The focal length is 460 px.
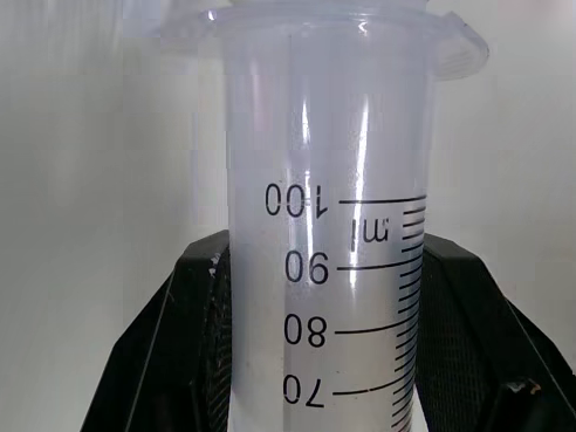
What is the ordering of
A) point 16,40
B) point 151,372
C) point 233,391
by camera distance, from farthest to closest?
1. point 16,40
2. point 233,391
3. point 151,372

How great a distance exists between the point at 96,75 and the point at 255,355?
0.22 m

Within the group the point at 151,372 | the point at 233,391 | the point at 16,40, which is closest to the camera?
the point at 151,372

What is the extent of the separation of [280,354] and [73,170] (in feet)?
0.62

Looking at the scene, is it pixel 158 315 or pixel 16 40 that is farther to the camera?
pixel 16 40

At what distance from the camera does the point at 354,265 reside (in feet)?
0.24

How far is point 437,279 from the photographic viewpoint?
8.1cm

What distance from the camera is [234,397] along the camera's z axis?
0.281 feet

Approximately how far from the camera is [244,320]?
0.268ft

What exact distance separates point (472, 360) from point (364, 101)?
41mm

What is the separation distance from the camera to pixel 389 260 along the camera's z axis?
76mm

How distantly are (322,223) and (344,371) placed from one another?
25mm

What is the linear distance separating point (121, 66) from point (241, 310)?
0.693 ft

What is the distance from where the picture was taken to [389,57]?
74mm

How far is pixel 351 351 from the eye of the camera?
0.08 meters

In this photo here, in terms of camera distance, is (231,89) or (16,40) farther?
(16,40)

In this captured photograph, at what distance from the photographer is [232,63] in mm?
79

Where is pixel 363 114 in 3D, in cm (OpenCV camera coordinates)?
(1.2, -1.6, 7.3)

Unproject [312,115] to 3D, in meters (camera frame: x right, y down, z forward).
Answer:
(0.004, -0.016, 0.073)

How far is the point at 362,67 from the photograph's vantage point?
0.07 meters

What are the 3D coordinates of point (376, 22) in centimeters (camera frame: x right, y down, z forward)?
(1.4, -3.0, 7.1)

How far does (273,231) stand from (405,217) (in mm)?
22

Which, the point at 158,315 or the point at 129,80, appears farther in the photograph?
the point at 129,80
